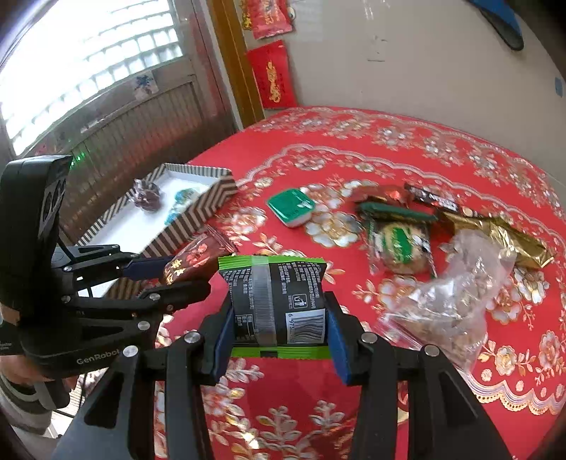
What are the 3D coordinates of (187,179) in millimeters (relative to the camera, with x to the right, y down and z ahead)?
(-172, -111, 368)

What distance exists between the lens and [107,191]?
1.575 feet

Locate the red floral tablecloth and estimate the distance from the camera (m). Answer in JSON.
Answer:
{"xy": [389, 142], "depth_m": 0.346}

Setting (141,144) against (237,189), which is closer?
(237,189)

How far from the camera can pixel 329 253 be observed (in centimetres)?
20.6

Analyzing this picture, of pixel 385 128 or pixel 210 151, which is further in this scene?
pixel 210 151

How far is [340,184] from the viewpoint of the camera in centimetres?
27.9

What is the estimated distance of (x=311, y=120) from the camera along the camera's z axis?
49.9 centimetres

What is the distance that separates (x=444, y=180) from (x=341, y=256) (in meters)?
0.215

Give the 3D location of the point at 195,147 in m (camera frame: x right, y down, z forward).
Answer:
(-0.293, -0.315, 0.667)

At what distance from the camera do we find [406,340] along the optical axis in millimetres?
132

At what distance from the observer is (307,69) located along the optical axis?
1.723 ft

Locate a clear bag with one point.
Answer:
(456, 294)

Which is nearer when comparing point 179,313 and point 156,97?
point 179,313

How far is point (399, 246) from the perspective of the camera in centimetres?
16.7

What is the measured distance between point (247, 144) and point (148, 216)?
25.9 centimetres

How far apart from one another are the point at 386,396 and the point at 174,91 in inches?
30.86

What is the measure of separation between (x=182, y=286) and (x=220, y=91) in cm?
76.7

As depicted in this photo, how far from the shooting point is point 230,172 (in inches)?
11.20
